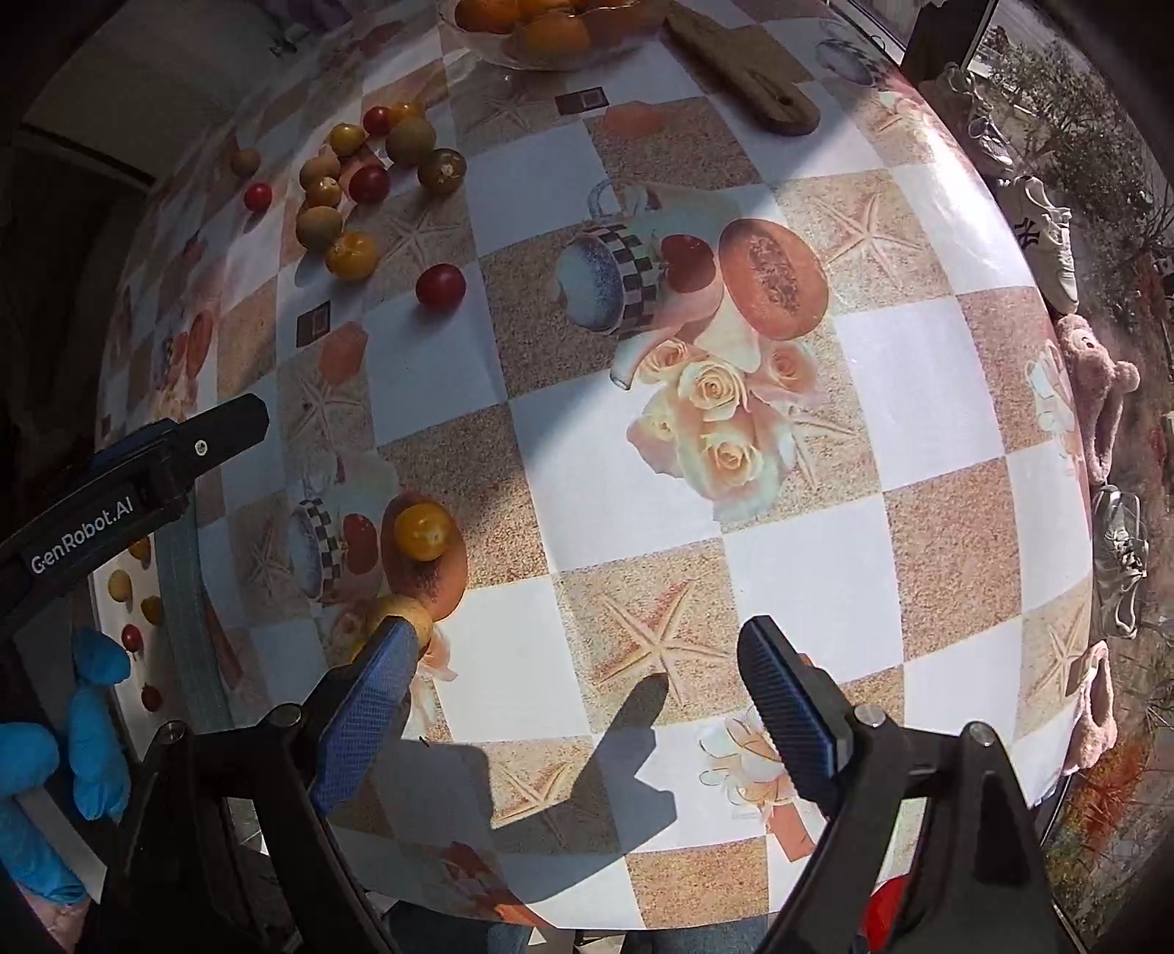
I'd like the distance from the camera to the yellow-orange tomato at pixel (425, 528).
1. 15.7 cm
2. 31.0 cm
1

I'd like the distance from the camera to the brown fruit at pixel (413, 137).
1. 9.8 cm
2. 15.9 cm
2

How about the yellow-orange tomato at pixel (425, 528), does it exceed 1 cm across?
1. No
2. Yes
2

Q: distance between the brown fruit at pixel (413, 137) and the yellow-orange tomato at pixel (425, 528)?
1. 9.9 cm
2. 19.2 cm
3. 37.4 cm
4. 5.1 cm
2

